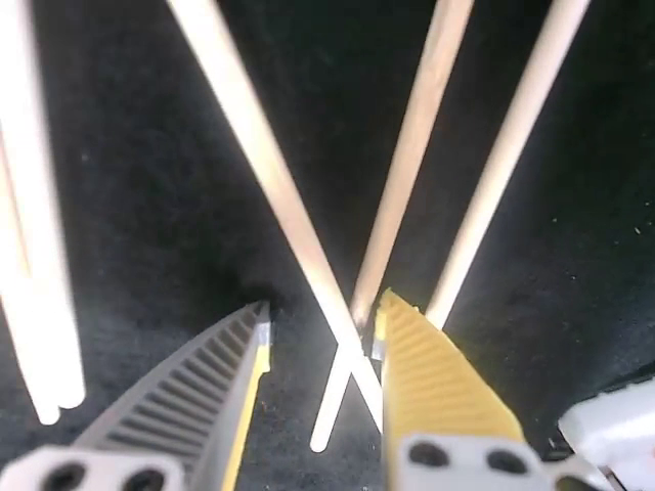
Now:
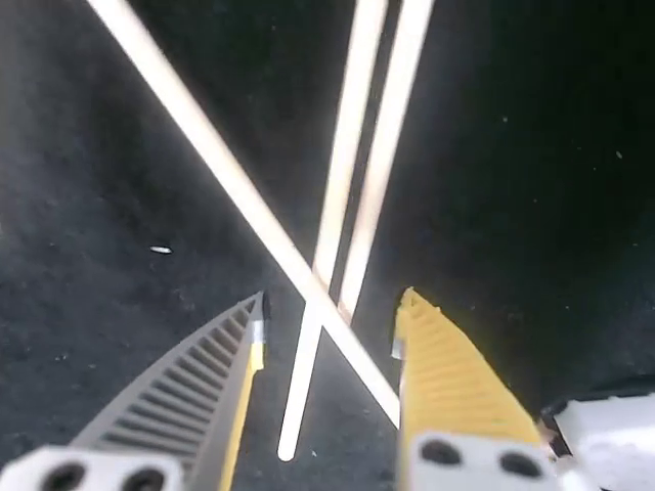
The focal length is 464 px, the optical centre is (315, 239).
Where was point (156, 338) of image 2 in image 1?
hidden
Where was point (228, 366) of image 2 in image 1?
on the gripper
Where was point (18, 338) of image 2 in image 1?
hidden
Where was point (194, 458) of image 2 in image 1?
on the gripper
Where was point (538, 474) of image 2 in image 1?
on the gripper
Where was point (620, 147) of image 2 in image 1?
out of view
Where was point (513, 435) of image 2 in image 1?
on the gripper
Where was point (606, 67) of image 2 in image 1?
out of view
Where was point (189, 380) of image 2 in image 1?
on the gripper
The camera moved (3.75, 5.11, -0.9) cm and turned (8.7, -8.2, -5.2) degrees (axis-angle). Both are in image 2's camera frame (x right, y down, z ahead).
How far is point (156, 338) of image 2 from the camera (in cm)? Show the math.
Match in image 1: hidden, so can't triangulate
Depth by eye ≈ 14.5 cm
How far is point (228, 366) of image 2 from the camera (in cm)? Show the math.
Match in image 1: it moves with the camera, so can't triangulate
Depth by eye ≈ 10.1 cm
